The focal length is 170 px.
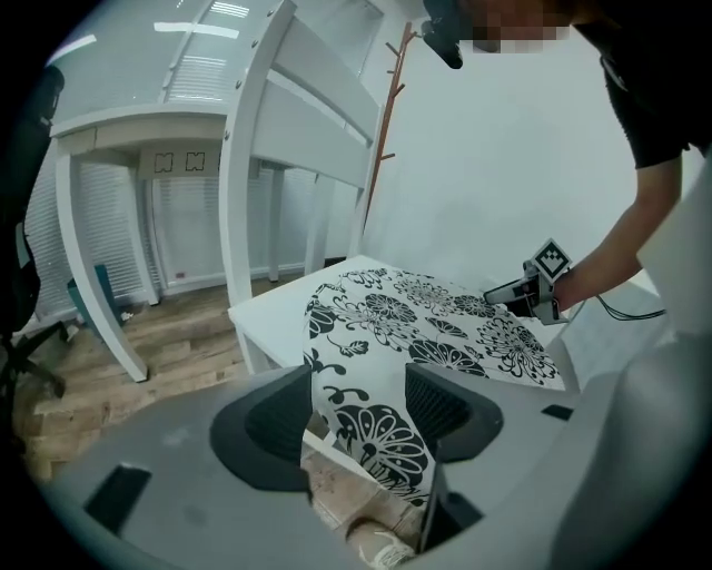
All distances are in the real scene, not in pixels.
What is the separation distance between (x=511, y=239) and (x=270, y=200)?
130.0 cm

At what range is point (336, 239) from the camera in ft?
4.311

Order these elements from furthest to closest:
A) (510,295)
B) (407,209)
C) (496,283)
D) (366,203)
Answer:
(407,209) > (496,283) > (366,203) > (510,295)

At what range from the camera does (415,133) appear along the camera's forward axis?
86.2 centimetres

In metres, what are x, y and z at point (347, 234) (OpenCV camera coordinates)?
(-0.083, -0.407, 1.336)

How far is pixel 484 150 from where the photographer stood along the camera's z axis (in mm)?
632

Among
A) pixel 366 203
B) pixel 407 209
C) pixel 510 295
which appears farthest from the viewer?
pixel 407 209

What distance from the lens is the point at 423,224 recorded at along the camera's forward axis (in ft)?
3.205

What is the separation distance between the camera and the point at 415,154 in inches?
35.66

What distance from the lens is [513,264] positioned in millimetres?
663

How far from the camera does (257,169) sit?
29.78 inches

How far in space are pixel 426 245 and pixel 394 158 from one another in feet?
2.195

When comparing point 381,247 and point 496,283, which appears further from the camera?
point 381,247

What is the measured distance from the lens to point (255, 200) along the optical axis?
0.839m

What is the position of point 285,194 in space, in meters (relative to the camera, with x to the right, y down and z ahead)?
(-0.450, -0.558, 0.923)

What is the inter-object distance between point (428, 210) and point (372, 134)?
74.5cm

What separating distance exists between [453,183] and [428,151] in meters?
0.274

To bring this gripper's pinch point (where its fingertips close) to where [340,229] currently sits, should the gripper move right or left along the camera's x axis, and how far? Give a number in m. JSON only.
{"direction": "left", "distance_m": 0.141}

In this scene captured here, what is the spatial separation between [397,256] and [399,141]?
82.8cm

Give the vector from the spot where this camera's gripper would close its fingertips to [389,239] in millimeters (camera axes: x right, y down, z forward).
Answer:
(221, -369, 1053)

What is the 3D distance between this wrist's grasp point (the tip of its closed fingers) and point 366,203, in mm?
419

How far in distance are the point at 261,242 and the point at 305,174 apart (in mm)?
522

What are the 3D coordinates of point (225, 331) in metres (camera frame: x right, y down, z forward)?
(-0.565, 0.201, 0.593)

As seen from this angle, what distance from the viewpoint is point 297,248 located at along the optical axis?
3.818ft

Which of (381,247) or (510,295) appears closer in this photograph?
(510,295)

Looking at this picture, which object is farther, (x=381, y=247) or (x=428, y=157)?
(x=381, y=247)
